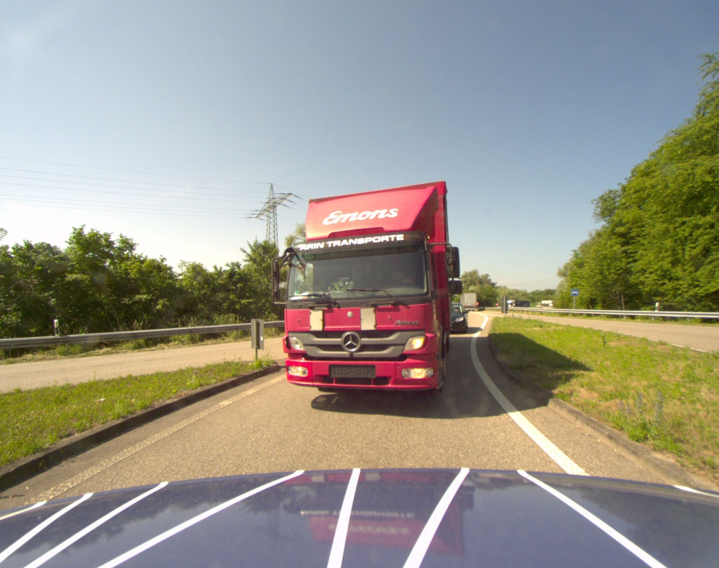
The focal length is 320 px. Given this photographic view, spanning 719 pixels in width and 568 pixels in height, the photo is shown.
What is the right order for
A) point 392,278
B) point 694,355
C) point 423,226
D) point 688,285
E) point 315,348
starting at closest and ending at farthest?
point 315,348
point 423,226
point 392,278
point 694,355
point 688,285

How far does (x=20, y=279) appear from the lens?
1589 cm

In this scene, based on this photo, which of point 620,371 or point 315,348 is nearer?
point 315,348

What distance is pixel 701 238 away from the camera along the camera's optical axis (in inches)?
871

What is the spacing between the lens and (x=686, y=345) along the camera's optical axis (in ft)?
33.0

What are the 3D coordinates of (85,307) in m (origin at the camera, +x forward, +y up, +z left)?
(17.65, -1.36, 15.17)

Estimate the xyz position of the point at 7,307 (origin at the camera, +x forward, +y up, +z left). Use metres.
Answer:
(15.19, -1.16, 16.80)

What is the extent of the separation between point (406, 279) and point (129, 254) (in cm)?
1750

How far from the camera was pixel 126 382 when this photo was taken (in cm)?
655

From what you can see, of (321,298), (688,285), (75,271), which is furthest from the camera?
(688,285)

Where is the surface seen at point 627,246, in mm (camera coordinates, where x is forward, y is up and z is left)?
(33012, 3723, -27119)

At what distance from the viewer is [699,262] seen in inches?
937

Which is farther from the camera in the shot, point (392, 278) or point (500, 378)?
point (500, 378)

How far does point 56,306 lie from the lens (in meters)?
16.5

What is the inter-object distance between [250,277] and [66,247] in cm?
1228

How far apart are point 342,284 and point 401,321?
1807mm

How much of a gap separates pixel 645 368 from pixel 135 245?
21591 millimetres

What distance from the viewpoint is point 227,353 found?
38.3 ft

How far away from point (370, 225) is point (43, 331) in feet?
69.8

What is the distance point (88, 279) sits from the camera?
15660mm

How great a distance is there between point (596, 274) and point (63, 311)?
136ft

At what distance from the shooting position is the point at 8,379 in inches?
324

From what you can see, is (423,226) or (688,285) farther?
(688,285)
